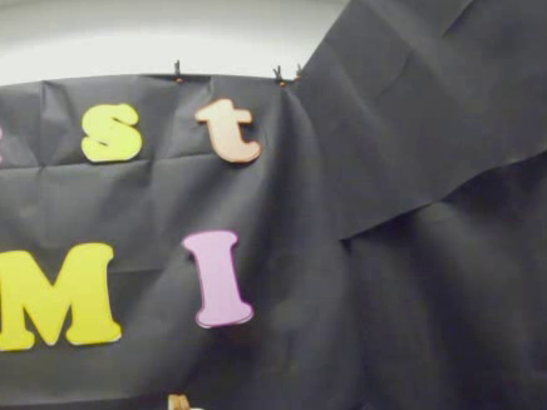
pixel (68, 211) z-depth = 41.3 inches
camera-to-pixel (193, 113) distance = 54.3 inches
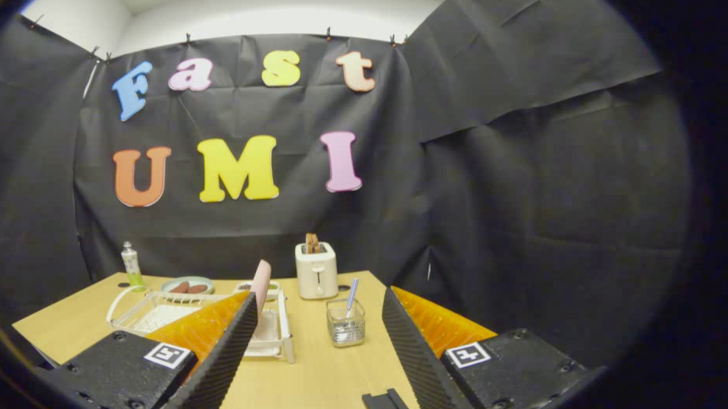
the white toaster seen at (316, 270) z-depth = 29.1 inches
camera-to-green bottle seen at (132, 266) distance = 22.4 inches
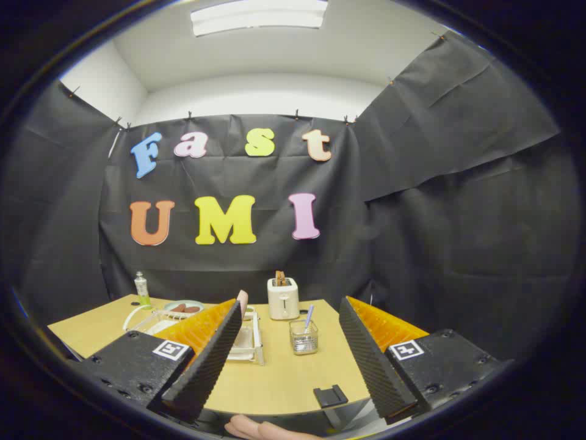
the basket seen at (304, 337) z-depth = 17.8 inches
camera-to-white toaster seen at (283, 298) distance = 28.8 inches
